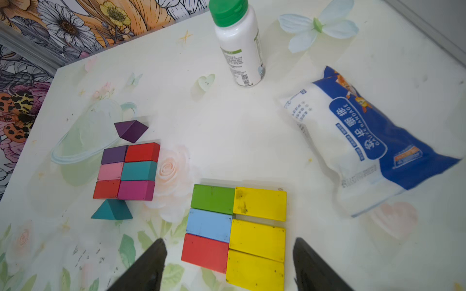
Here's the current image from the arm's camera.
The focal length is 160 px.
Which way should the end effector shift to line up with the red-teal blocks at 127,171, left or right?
Left.
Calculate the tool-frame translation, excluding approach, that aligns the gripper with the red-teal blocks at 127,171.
Left: 18 cm, down: 6 cm.
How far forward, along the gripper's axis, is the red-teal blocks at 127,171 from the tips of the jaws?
17 cm.
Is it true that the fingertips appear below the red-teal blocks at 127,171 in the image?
Yes.
